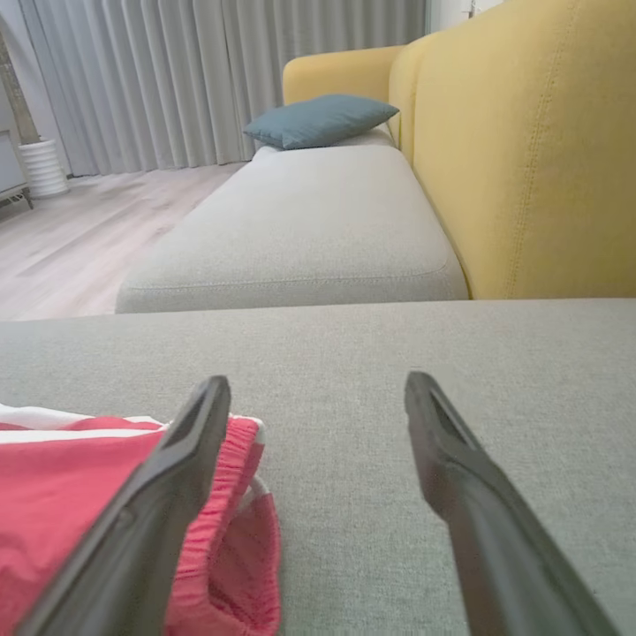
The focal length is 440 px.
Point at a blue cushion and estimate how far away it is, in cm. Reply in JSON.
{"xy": [316, 122], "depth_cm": 156.3}
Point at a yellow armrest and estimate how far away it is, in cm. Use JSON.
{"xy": [348, 71], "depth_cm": 246.4}
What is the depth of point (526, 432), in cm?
27.7
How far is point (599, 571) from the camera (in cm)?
20.2
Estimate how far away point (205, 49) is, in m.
3.203
